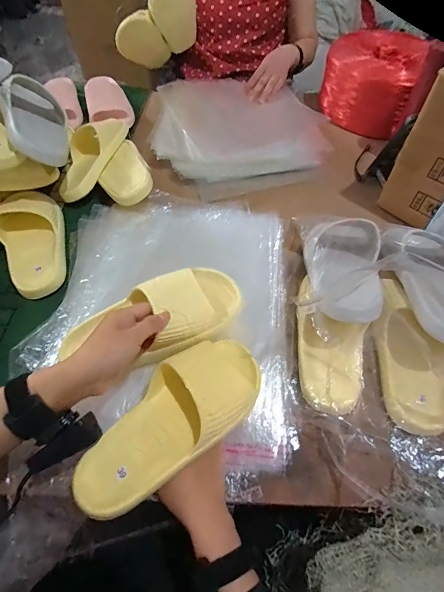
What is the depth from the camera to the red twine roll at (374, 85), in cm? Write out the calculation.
Opposite edges: (386, 29), (349, 131)
True span across the line of sight ≈ 26.5 cm
Apparent span = √((386 − 349)² + (131 − 29)²) = 109 px
Focal length ≈ 340 px
Distance = focal length × true span / apparent span = 340 × 26.5 / 109 = 82.7 cm
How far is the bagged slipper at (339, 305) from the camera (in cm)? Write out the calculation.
Opposite edges: (339, 218), (339, 415)
True span across the line of sight ≈ 26.8 cm
Apparent span = 415 − 218 = 197 px
Distance = focal length × true span / apparent span = 340 × 26.8 / 197 = 46.3 cm
